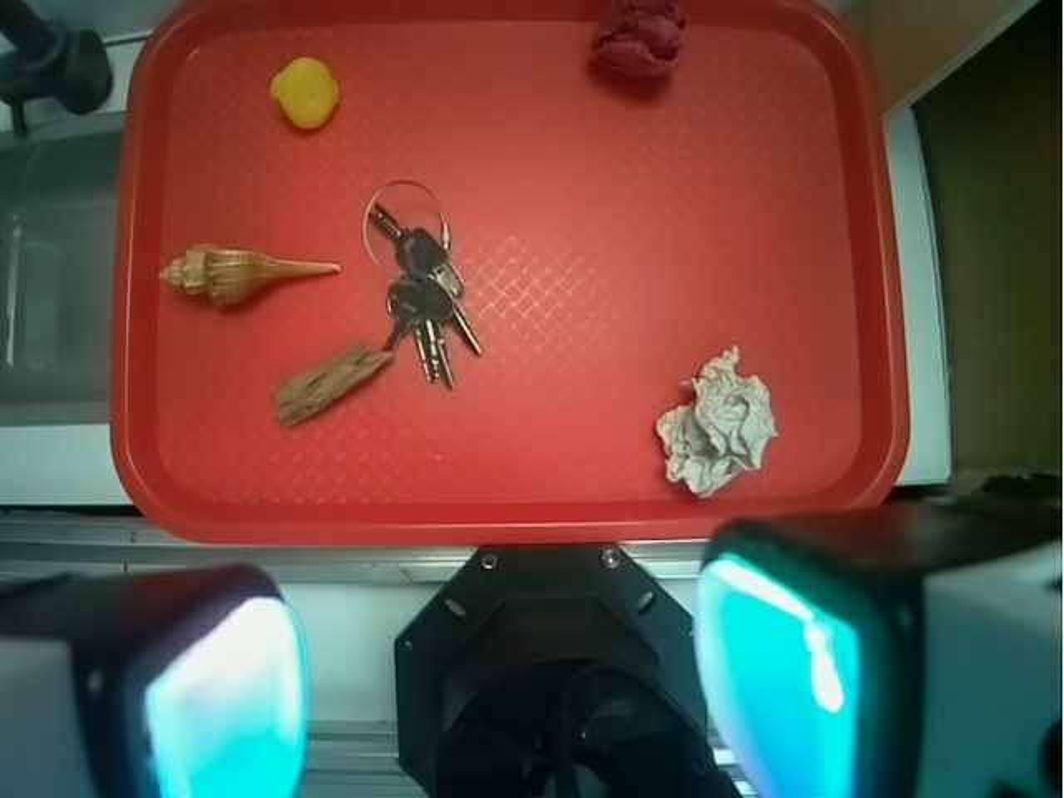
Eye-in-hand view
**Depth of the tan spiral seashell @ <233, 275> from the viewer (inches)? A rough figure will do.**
Estimated at 10 inches.

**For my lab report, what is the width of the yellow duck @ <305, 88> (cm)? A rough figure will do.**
roughly 3 centimetres

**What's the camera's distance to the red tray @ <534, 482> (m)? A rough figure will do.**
0.28 metres from the camera.

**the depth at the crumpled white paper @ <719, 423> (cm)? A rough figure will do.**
Close to 27 centimetres.

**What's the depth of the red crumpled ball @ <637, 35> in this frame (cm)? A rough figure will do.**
Maybe 26 centimetres.

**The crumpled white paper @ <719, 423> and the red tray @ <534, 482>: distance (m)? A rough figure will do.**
My estimate is 0.10 metres.

